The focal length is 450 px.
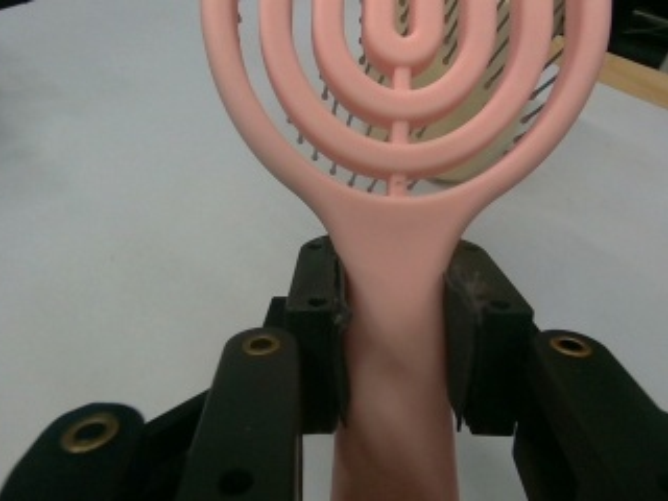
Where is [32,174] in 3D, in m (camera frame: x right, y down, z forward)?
(-0.186, -0.047, 0.282)

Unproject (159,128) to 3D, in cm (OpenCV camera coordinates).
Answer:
(-11.9, -8.3, 31.1)

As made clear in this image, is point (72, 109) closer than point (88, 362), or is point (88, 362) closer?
point (88, 362)

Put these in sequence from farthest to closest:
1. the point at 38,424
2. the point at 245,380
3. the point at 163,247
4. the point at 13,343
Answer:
the point at 163,247 > the point at 13,343 > the point at 38,424 > the point at 245,380

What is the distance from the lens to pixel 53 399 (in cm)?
19.4

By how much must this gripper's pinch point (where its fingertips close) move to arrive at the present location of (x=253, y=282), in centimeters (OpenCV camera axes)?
(-5.2, 0.8, 11.9)

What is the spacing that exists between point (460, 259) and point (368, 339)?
25 mm

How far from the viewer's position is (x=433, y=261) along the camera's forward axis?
0.289 feet

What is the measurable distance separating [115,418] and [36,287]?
8.18 inches

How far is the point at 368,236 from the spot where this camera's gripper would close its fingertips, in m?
0.03

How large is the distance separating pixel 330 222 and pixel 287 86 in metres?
0.03

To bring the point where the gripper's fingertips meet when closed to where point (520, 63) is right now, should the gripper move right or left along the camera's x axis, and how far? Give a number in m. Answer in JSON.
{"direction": "right", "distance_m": 0.024}

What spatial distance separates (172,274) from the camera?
23.4cm

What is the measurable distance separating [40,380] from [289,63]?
0.620ft

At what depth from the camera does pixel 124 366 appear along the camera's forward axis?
7.99 inches

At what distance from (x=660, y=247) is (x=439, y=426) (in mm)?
227

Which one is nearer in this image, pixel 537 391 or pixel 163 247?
pixel 537 391

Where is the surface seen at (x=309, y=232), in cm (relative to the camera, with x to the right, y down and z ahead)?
(-1.3, -1.0, 25.2)

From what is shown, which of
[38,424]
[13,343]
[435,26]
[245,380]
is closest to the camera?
[245,380]

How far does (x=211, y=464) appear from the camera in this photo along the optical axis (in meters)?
0.05

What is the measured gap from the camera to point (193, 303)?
8.80 inches

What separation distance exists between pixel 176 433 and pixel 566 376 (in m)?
0.06

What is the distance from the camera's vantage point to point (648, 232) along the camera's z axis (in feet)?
0.82

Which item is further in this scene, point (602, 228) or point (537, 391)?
point (602, 228)

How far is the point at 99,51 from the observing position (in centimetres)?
37.6

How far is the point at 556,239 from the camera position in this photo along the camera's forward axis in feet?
0.81

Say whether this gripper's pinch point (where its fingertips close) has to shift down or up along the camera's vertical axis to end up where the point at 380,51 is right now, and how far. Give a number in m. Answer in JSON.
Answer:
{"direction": "up", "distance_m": 0.046}
